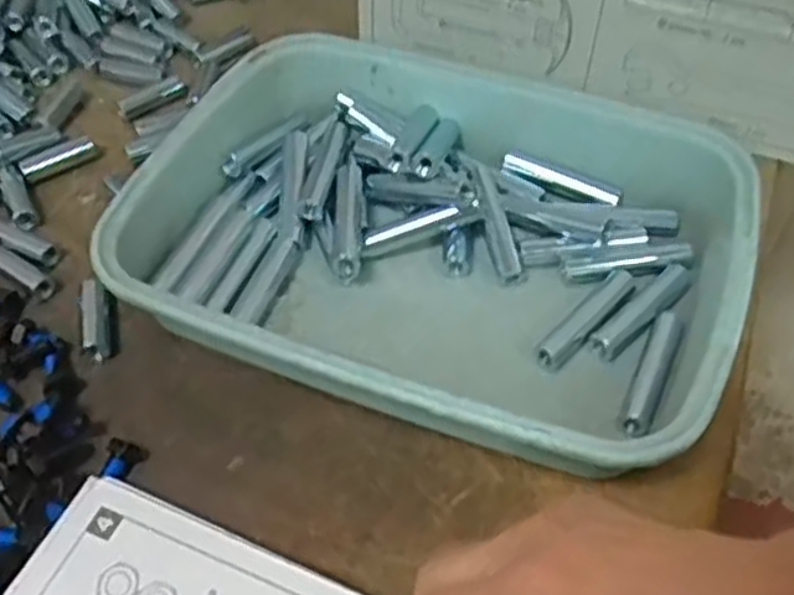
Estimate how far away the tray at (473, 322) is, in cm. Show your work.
Edges: (125, 182), (736, 356)
Actual size ≈ 34.9 cm
Size in pixels = sqrt((736 - 125)^2 + (356 - 182)^2) = 635 px
Focal length ≈ 850 px
Distance from the camera = focal length * actual size / size in pixels = 850 * 34.9 / 635 = 46.7 cm
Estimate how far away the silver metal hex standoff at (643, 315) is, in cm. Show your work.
Edges: (600, 351), (689, 271)
Actual size ≈ 6.4 cm
Size in pixels = sqrt((689 - 600)^2 + (351 - 271)^2) = 120 px
Distance from the camera = focal length * actual size / size in pixels = 850 * 6.4 / 120 = 45.3 cm
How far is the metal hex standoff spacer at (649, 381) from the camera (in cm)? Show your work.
Edges: (673, 312), (630, 436)
Actual size ≈ 6.7 cm
Size in pixels = sqrt((673 - 630)^2 + (436 - 312)^2) = 131 px
Distance from the camera = focal length * actual size / size in pixels = 850 * 6.7 / 131 = 43.5 cm
